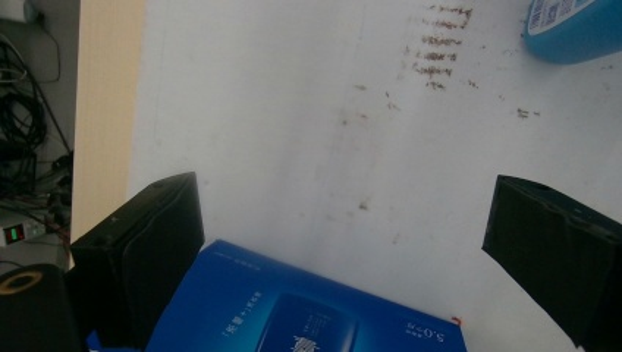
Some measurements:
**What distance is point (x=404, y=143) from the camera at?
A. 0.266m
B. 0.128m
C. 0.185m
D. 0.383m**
A. 0.266m

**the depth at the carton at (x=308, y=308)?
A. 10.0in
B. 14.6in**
A. 10.0in

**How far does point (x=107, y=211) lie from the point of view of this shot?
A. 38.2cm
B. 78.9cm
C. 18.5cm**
A. 38.2cm

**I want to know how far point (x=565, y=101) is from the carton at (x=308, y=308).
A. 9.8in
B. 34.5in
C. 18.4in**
A. 9.8in

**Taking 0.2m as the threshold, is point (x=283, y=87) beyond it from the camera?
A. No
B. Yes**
B. Yes

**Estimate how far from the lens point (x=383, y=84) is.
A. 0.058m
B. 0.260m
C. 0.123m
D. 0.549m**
B. 0.260m

